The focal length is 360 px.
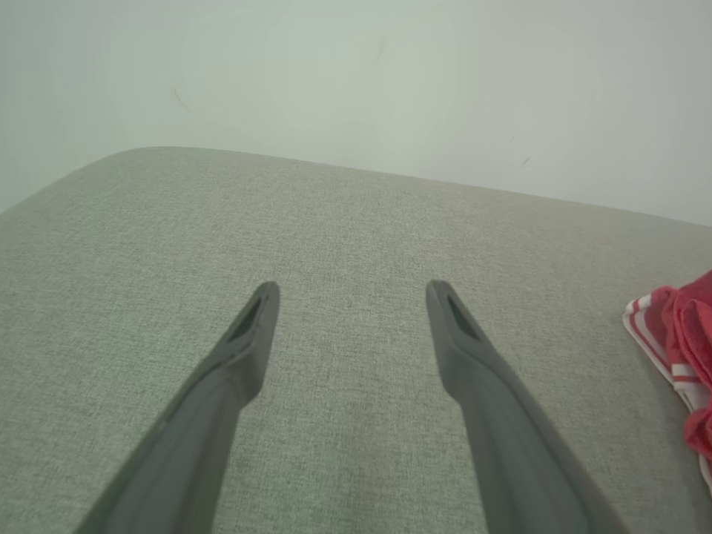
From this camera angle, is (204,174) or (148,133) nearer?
(204,174)

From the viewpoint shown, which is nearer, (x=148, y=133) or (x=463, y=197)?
(x=463, y=197)

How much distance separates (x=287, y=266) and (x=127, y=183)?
0.224 m

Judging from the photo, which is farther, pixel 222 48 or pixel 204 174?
pixel 222 48

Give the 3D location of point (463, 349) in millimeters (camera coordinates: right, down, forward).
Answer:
(25, 19, 81)

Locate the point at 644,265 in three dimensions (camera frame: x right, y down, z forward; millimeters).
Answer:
(264, -2, 326)

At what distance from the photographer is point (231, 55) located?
1.810 feet

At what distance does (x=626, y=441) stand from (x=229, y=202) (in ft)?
1.111

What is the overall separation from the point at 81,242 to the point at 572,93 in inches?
26.08

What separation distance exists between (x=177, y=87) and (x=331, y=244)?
478 millimetres

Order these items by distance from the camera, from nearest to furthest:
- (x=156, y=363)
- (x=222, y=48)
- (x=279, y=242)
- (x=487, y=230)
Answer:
(x=156, y=363) → (x=279, y=242) → (x=487, y=230) → (x=222, y=48)

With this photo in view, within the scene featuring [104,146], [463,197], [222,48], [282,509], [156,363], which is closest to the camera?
[282,509]

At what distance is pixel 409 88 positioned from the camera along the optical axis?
56.6 cm

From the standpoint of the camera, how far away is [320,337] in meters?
0.214

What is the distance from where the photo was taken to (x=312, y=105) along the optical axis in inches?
23.06

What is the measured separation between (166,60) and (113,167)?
0.269 metres

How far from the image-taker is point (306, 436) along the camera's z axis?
17.1 cm

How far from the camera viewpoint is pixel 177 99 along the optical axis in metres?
0.588

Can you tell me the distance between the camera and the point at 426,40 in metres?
0.532

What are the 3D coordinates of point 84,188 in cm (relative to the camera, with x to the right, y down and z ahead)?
(-26.8, -7.8, 34.6)

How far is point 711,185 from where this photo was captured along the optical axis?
0.616m

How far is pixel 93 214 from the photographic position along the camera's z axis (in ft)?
0.989

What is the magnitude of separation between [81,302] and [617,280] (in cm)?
39.8
